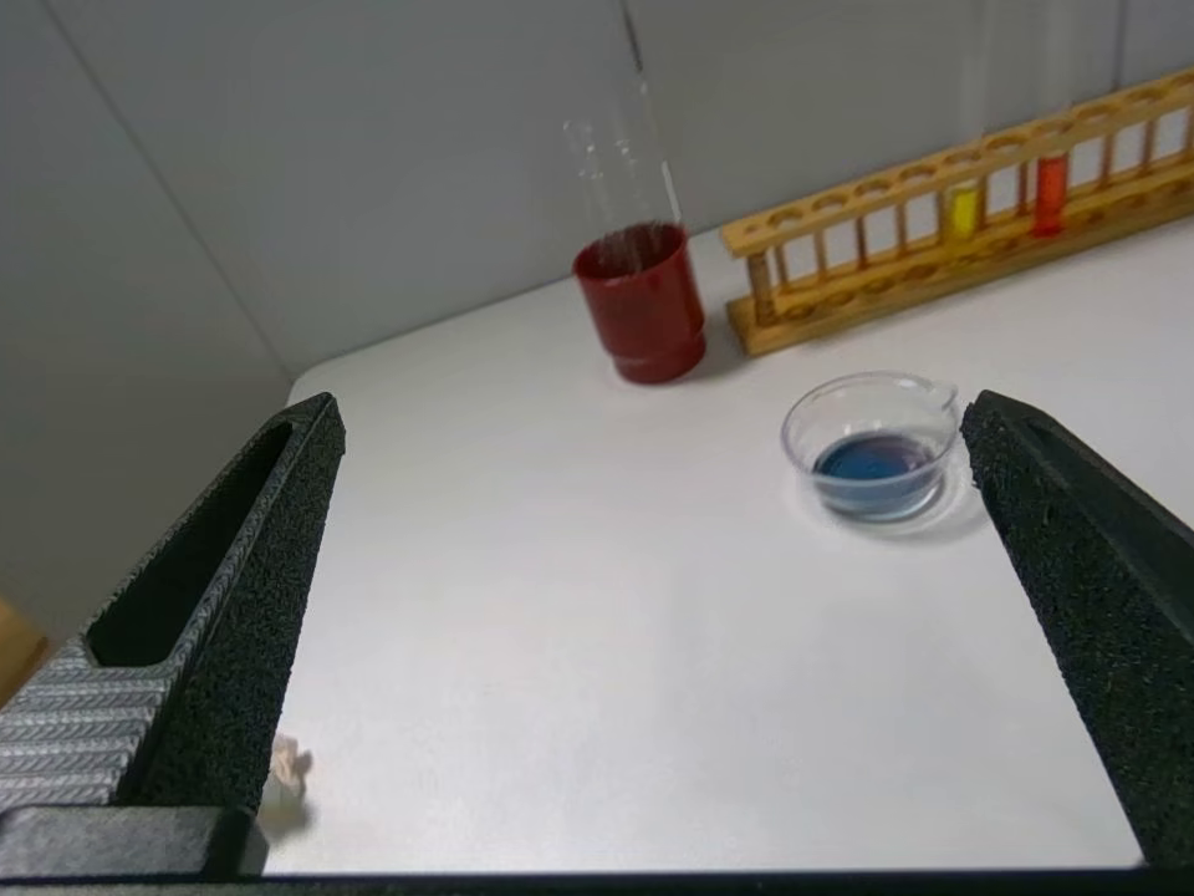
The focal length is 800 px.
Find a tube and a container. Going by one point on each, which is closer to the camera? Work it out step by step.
Tube: at (1050, 192), depth ≈ 51.6 cm
Container: at (865, 378), depth ≈ 43.9 cm
Compare the depths: 43.9 < 51.6
Closer to the camera: container
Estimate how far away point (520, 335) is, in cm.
67.3
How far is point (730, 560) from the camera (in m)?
0.423
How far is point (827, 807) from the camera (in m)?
0.312
